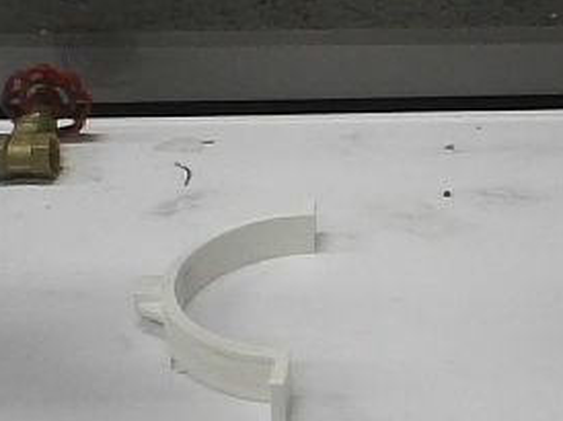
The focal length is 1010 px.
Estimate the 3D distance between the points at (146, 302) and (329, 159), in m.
0.196
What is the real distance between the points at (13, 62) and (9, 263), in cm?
21.5
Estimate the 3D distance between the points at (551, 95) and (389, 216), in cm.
19.3
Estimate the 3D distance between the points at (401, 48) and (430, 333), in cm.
27.6
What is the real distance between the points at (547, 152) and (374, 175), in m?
0.105
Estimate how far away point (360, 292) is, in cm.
46.0
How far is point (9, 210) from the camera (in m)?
0.538
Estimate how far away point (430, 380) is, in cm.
39.7
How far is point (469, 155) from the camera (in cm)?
60.0
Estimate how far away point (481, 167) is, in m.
0.581
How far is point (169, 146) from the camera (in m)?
0.616
